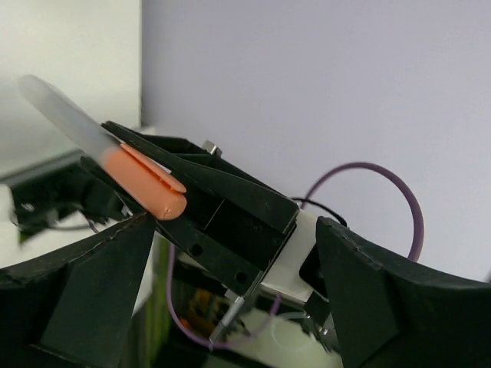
How far left or right should I steer the arm to line up with the orange highlighter at [157, 191]? (Unit: mm)
=> Left by 36 mm
Say the depth of the orange highlighter at [157, 191]. (Unit: mm)
=> Roughly 146 mm
